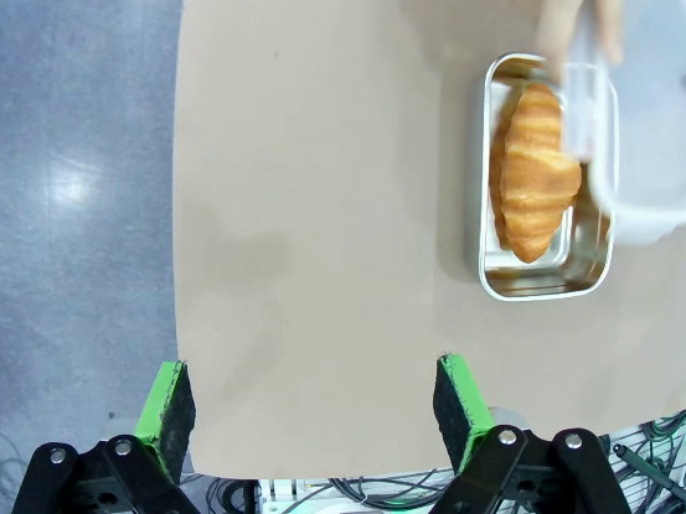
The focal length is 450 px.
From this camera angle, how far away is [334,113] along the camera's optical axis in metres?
0.335

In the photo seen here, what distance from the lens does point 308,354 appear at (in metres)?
0.377

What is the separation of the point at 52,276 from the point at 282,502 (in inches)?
39.86

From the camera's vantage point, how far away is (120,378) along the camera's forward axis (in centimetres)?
123.5

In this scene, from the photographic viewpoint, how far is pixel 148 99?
3.526 ft

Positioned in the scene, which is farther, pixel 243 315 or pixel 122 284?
pixel 122 284

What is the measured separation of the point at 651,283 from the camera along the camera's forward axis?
41.7 cm

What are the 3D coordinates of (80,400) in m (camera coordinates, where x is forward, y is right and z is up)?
(1.232, -0.845, -0.467)

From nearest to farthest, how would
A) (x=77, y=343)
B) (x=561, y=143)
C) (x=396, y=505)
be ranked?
1. (x=561, y=143)
2. (x=396, y=505)
3. (x=77, y=343)

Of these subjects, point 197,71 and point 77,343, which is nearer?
point 197,71

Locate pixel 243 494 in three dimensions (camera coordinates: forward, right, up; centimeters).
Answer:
(113.5, -27.9, -67.5)

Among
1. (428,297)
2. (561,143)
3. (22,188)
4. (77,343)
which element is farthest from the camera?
(77,343)

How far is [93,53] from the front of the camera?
3.344 feet

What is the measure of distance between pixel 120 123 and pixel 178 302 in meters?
0.948

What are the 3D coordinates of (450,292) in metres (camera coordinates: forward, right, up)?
(0.382, 0.093, -0.031)

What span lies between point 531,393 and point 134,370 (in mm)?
1174

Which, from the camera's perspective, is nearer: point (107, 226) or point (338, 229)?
point (338, 229)

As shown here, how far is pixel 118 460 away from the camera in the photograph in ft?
0.284

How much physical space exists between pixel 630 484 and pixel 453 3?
0.895 meters

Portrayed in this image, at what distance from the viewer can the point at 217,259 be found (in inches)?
13.70

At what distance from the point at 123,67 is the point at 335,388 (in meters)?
1.079

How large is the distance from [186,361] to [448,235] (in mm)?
246

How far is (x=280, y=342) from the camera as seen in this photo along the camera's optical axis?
14.61 inches
